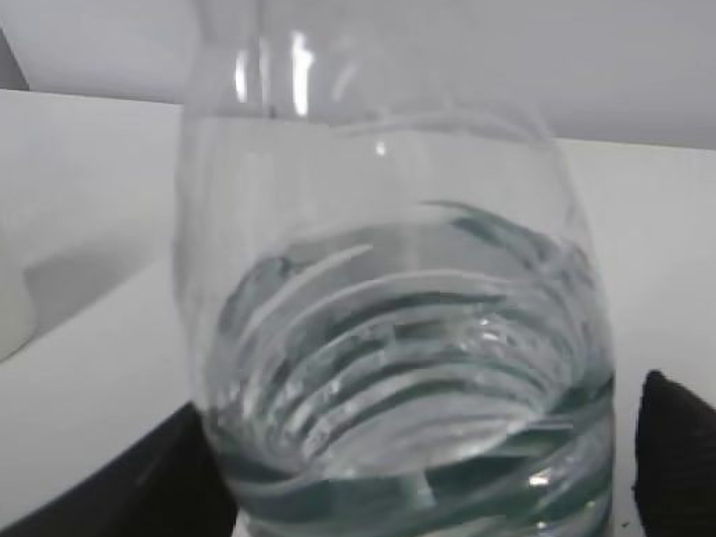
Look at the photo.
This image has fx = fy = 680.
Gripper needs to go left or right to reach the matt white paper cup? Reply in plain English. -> Left, judging by the image.
